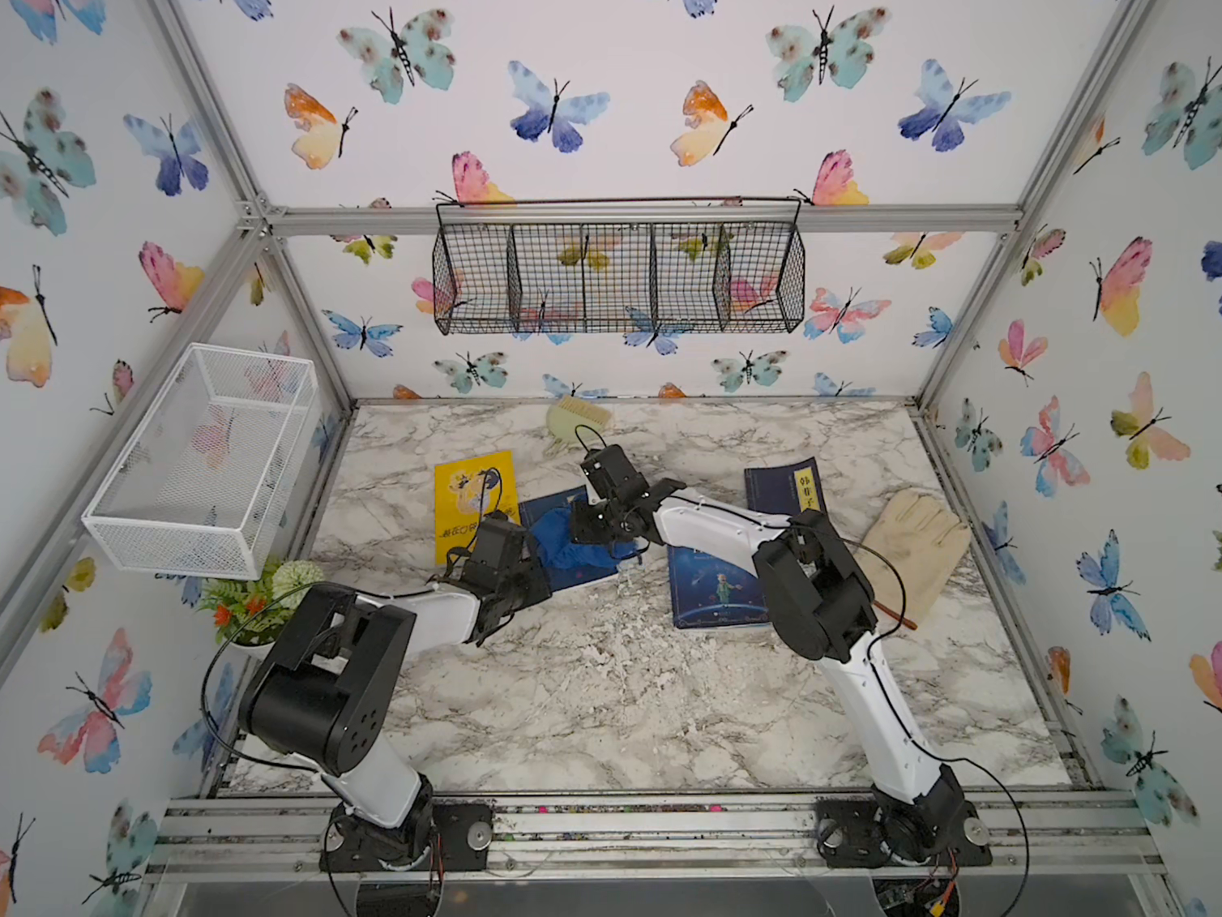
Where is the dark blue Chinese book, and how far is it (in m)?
(528, 512), 1.050 m
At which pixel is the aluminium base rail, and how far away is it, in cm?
(1078, 832), 76.7 cm
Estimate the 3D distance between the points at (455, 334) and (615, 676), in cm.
57.4
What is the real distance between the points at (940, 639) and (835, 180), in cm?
71.1
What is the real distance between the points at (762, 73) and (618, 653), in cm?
83.1
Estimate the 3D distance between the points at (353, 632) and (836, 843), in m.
0.630
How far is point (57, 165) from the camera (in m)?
0.643
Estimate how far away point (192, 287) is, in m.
0.832
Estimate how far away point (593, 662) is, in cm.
89.9
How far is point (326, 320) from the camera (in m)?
1.118
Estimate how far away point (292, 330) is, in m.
1.072
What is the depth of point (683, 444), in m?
1.171
